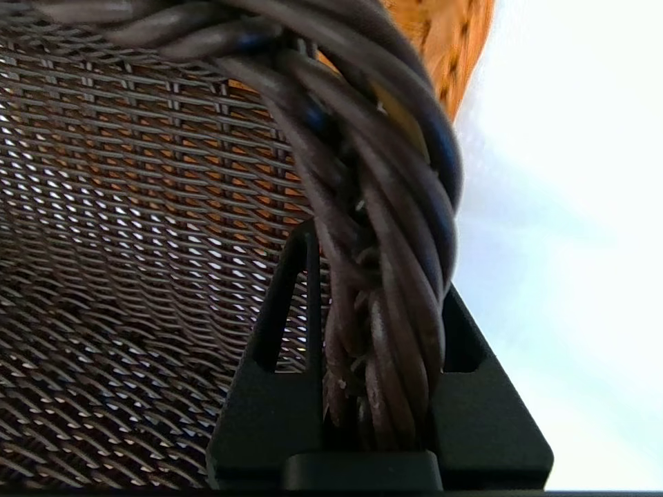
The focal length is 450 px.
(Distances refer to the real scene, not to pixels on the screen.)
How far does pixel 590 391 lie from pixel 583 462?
59 mm

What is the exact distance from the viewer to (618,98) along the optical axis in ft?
0.87

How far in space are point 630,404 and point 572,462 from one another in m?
0.06

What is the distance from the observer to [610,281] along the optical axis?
0.973ft

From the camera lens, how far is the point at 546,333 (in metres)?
0.32

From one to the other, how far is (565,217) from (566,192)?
0.052 ft

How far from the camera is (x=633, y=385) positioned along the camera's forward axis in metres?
0.31

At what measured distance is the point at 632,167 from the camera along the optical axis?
0.899 feet

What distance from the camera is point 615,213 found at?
28.5 cm

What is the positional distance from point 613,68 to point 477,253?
0.446 feet

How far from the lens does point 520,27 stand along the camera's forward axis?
0.896 feet

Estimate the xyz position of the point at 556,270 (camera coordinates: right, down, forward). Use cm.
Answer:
(15.1, 1.5, 30.7)

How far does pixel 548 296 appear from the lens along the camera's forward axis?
314mm

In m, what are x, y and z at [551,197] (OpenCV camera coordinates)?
(0.142, -0.033, 0.296)

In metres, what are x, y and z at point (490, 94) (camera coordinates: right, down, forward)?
(0.102, -0.099, 0.291)

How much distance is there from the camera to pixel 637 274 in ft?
0.95

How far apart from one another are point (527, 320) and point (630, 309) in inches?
2.42

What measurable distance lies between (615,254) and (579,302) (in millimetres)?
39
